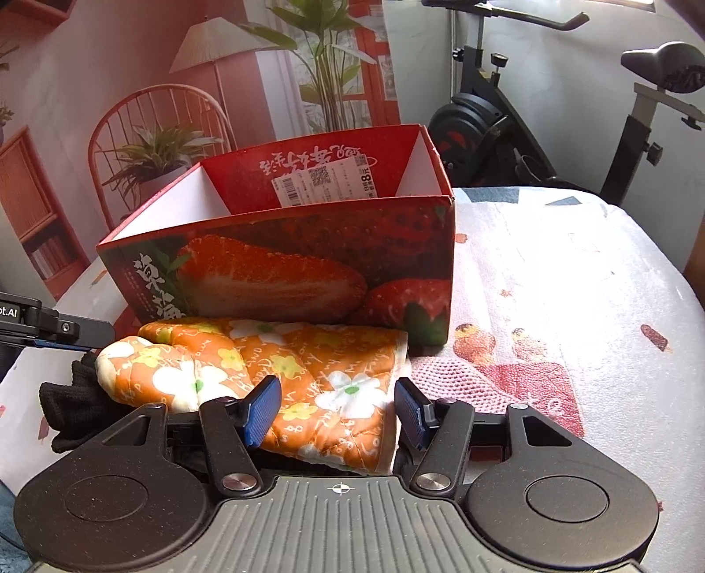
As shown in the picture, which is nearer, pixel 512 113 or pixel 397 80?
pixel 512 113

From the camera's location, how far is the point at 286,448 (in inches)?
5.35

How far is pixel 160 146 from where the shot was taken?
2.298 ft

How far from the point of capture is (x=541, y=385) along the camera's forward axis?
209 mm

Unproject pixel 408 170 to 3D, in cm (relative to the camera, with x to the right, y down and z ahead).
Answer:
(8.3, -16.0, 35.3)

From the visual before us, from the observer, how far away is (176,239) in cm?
22.3

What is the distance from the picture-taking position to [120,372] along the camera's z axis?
5.55 inches

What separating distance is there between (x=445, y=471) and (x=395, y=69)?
4.615 ft

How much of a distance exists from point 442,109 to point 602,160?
1.974ft

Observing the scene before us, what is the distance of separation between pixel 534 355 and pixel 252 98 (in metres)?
0.856

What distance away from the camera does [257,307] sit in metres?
0.257

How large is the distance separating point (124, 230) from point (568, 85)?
124.3cm

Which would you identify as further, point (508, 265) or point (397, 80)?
point (397, 80)

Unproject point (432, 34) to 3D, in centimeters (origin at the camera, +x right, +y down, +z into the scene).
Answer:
(39.8, -114.6, 97.6)

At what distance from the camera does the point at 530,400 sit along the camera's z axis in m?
0.203

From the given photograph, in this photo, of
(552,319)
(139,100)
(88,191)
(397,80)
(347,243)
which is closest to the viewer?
(347,243)

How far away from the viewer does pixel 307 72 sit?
2.351 feet
